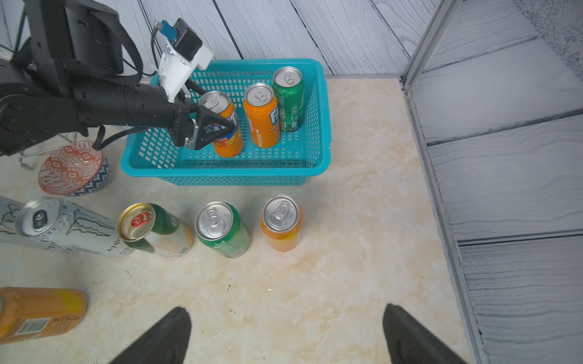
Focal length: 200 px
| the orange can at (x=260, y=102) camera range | 36 centimetres |
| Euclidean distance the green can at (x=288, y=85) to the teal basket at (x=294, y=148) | 12 centimetres |
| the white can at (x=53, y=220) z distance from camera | 26 centimetres |
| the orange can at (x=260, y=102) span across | 6 centimetres |
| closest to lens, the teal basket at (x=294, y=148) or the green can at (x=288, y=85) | The green can |
